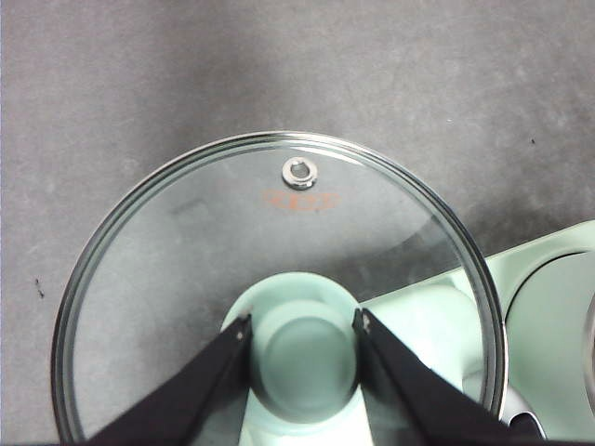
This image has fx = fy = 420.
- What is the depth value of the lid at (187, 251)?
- Close to 35.2cm.
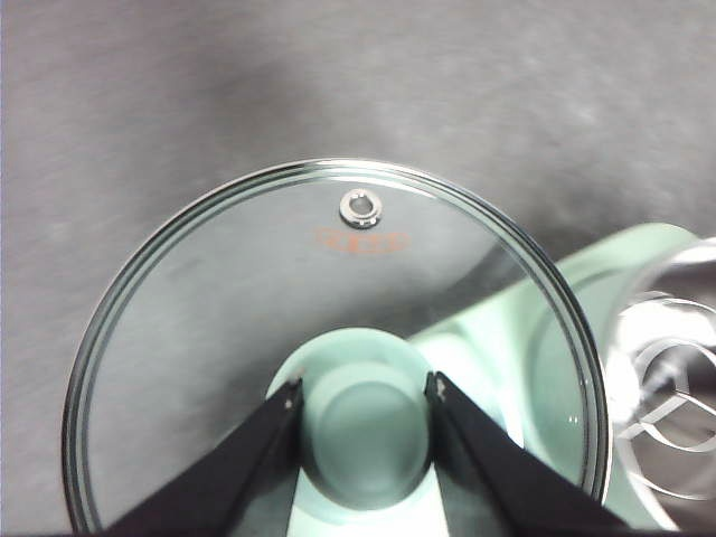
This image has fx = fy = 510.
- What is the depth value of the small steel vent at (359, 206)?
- Close to 16.3cm.
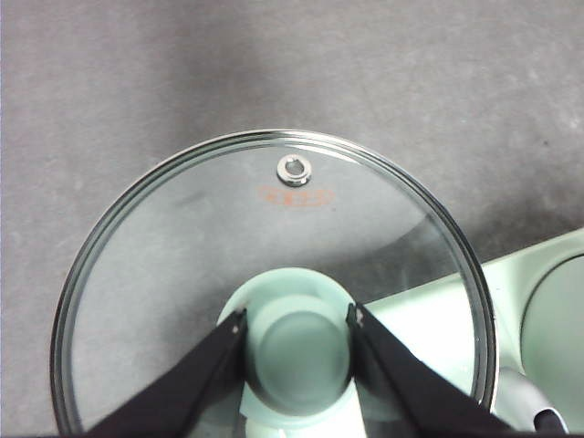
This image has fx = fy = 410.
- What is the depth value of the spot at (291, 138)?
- Close to 15.4cm.
